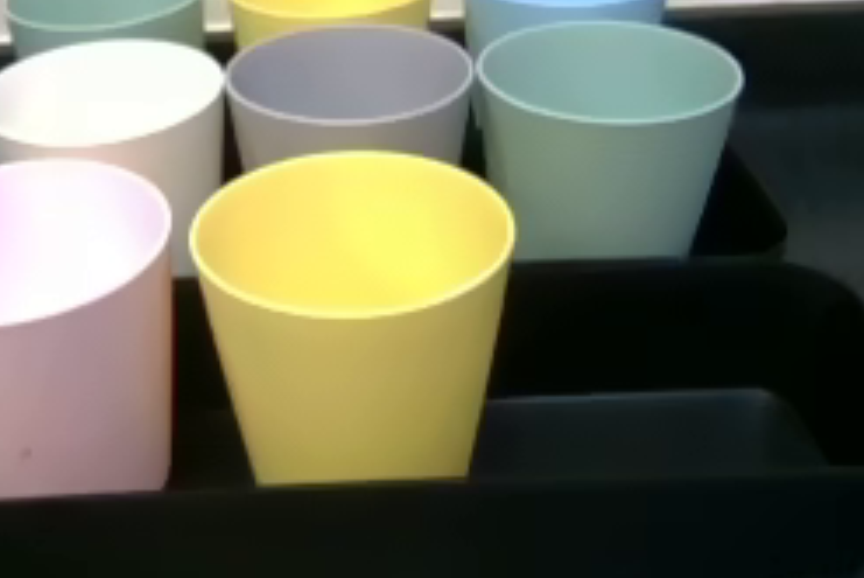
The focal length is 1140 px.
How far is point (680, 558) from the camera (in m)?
0.280
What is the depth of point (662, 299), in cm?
32.7
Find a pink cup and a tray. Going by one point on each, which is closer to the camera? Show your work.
Pink cup: pixel (22, 331), depth ≈ 25.0 cm
Tray: pixel (729, 411), depth ≈ 33.7 cm
Comparison: 25.0 < 33.7
Answer: pink cup
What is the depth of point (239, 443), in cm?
33.3
